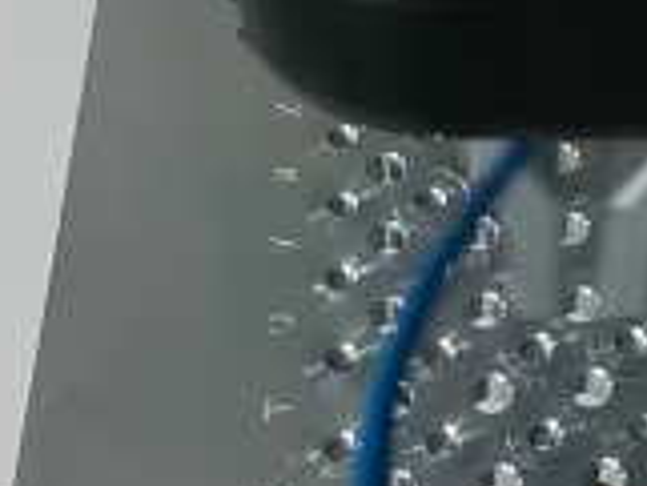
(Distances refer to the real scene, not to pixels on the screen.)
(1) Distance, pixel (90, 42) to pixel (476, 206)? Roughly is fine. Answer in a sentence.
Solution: The distance from pixel (90, 42) to pixel (476, 206) is 13cm.
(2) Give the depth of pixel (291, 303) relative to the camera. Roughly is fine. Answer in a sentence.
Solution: In this image, the depth of pixel (291, 303) is roughly 26cm.
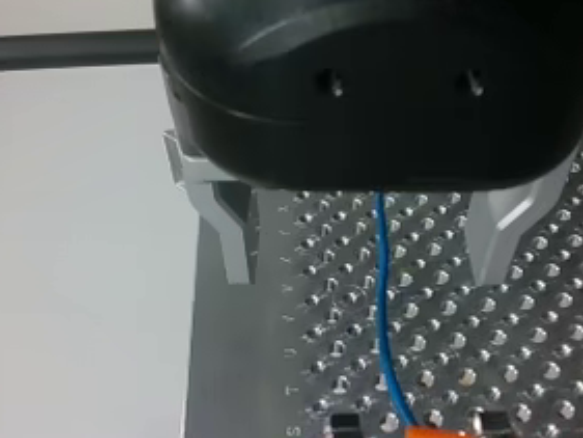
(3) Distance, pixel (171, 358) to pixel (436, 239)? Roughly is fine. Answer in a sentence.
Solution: The distance from pixel (171, 358) to pixel (436, 239) is 16cm.
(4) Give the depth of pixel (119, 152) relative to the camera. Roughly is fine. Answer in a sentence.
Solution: In this image, the depth of pixel (119, 152) is roughly 45cm.
